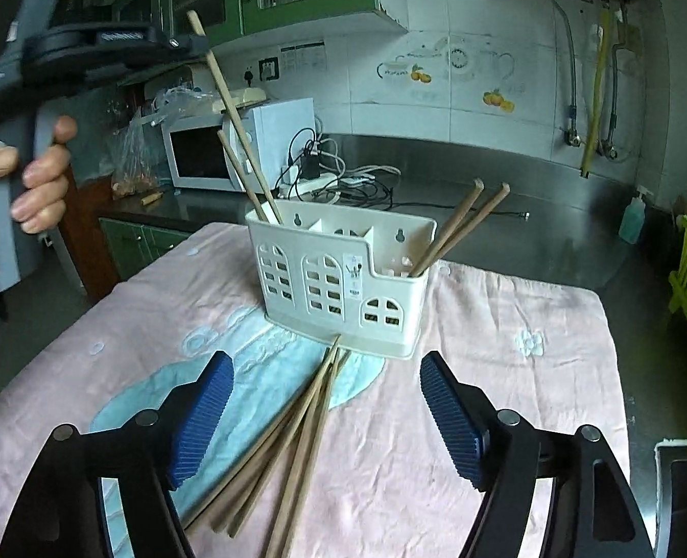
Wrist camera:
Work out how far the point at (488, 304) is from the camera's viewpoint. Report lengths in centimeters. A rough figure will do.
41 cm
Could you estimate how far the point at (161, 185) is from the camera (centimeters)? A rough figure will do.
104 cm
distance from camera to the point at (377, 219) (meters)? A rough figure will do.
0.32 m
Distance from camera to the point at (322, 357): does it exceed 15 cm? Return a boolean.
true
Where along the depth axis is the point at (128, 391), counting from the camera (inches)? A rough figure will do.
11 in
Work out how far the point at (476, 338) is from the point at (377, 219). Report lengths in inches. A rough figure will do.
7 in
